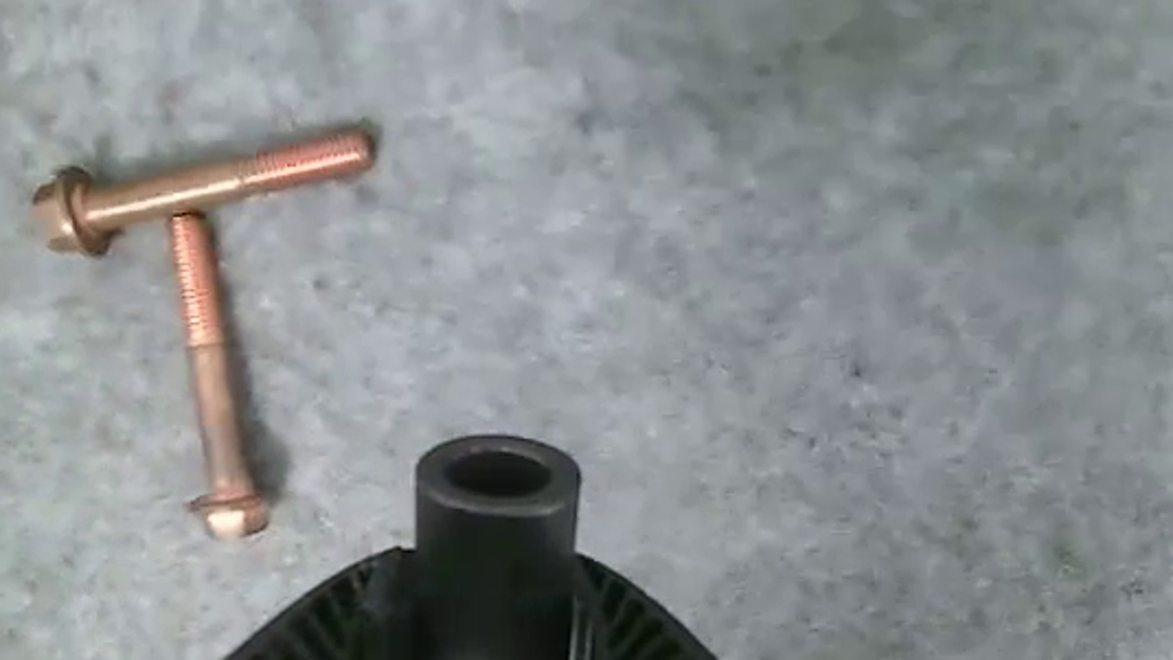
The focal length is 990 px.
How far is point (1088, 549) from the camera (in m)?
0.230
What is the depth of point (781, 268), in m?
0.222
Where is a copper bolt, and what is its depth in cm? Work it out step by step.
Position in the image: (82, 211)
Edges: (37, 217), (354, 175)
Apparent span = √((354 − 37)² + (217 − 175)²) = 320 px
True span ≈ 7.0 cm
Distance = focal length × true span ÷ apparent span = 990 × 7.0 ÷ 320 = 21.7 cm
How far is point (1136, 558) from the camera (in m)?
0.229
